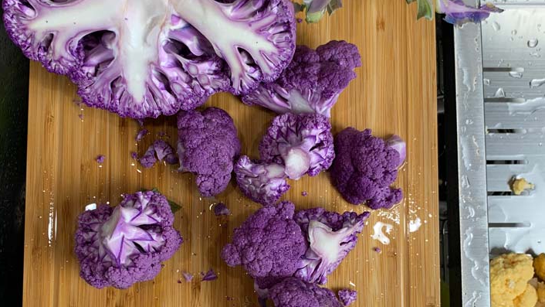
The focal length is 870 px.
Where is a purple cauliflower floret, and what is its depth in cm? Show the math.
Location: (151, 31)
Edge pixels: (5, 24), (293, 39)
Size in pixels = sqrt((293 - 5)^2 + (39 - 24)^2) = 288 px
True size: about 16.3 cm
Distance from the camera = focal length * true size / size in pixels = 870 * 16.3 / 288 = 49.2 cm
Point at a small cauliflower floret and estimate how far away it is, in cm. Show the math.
Location: (309, 80)
Edge pixels: (246, 104), (359, 54)
Size in pixels = sqrt((359 - 246)^2 + (104 - 54)^2) = 124 px
True size: about 7.2 cm
Distance from the camera = focal length * true size / size in pixels = 870 * 7.2 / 124 = 50.5 cm
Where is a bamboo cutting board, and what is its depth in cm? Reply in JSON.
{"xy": [221, 306], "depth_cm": 52.6}
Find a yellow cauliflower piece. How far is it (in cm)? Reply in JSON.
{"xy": [509, 280], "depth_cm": 56.8}
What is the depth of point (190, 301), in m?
0.527
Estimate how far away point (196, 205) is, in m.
0.528
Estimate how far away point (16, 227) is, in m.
0.569
